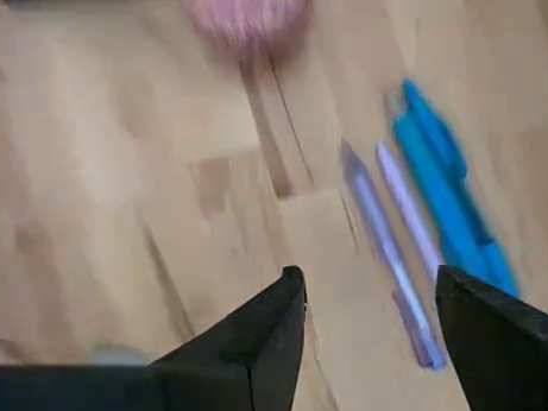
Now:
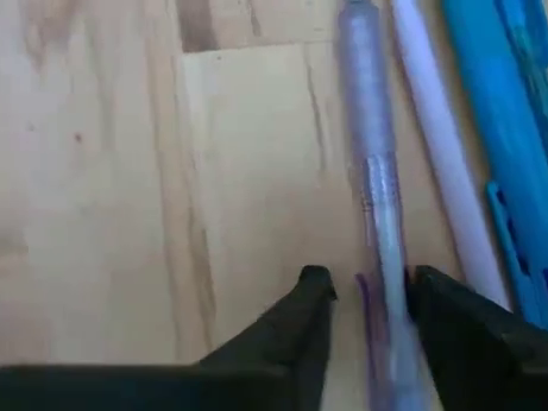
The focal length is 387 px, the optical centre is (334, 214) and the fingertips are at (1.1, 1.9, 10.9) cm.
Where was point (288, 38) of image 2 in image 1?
[330, 185]
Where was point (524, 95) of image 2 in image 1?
[455, 200]
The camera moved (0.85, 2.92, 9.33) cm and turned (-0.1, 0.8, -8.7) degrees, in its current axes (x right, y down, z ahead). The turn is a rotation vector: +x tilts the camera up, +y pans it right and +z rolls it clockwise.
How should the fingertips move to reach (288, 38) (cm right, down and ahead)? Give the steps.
Same point in image 1: (330, 185)
Lens distortion: small
Corrected for the turn = (330, 185) rotated by (0.1, -0.8, 8.7) degrees = (329, 184)
Shift in y = 184 − 38 = 146 px
Pixels from centre = 184 − 214 = -30 px
Depth = (focal length × move down − pixels from centre × move ahead) / shift = (387 × 2.92 − (-30) × 9.33) / 146 = (1130.04 − (-279.9)) / 146 = 1409.94 / 146 = 9.7 cm
Right of the camera = (x − centre x) × depth / focal length = (288 − 334) × 9.7 / 387 = -1.2 cm
Down from the camera = (y − centre y) × depth / focal length = (38 − 214) × 9.7 / 387 = -4.4 cm
Offset = (right, down, depth) − fingertips = (-1.2, -4.4, 9.7) − (1.1, 1.9, 10.9) = (-2.3, -6.3, -1.2) cm
Would the fingertips close on that exact spot? no
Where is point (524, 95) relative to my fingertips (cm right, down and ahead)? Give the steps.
Same point in image 1: (455, 200)
Lens distortion: small
Corrected for the turn = (455, 200) rotated by (0.1, -0.8, 8.7) degrees = (450, 217)
Shift in y = 217 − 95 = 122 px
Pixels from centre = 217 − 214 = 3 px
Depth = (focal length × move down − pixels from centre × move ahead) / shift = (387 × 2.92 − 3 × 9.33) / 122 = (1130.04 − 27.99) / 122 = 1102.05 / 122 = 9.0 cm
Right of the camera = (x − centre x) × depth / focal length = (524 − 334) × 9.0 / 387 = 4.4 cm
Down from the camera = (y − centre y) × depth / focal length = (95 − 214) × 9.0 / 387 = -2.8 cm
Offset = (right, down, depth) − fingertips = (4.4, -2.8, 9.0) − (1.1, 1.9, 10.9) = (3.3, -4.7, -1.9) cm
Would the fingertips close on that exact spot? no
